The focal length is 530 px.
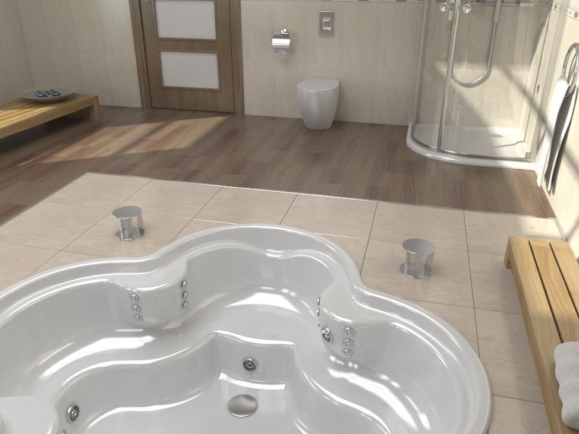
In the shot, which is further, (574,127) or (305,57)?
(305,57)

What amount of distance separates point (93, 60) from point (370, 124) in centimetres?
277

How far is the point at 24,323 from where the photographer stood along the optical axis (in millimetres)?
2335

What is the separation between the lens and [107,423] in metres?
2.48

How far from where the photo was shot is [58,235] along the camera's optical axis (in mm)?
2813

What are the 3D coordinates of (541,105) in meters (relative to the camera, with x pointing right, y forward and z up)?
(1.68, 3.52, 0.75)

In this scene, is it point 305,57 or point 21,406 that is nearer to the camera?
point 21,406

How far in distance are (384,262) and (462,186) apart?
115cm

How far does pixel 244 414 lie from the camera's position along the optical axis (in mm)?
2527

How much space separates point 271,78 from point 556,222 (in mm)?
2781

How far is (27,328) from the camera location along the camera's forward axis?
7.73ft

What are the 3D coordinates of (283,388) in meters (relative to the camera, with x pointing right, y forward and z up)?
(-0.03, 2.68, -0.87)

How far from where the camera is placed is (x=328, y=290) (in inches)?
95.9

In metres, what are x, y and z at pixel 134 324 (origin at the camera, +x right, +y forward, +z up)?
(-0.77, 2.62, -0.54)

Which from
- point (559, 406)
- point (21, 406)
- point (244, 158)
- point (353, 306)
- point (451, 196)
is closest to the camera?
point (559, 406)

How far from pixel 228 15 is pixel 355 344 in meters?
3.43

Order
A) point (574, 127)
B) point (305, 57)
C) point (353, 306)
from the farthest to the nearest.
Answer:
point (305, 57), point (574, 127), point (353, 306)

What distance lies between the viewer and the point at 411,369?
223 centimetres

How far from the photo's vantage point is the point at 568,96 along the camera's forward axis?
297cm

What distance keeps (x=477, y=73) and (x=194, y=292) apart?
2.35m

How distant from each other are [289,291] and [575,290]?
140 centimetres

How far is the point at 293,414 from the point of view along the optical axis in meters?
2.52

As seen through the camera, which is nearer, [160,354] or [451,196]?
[160,354]
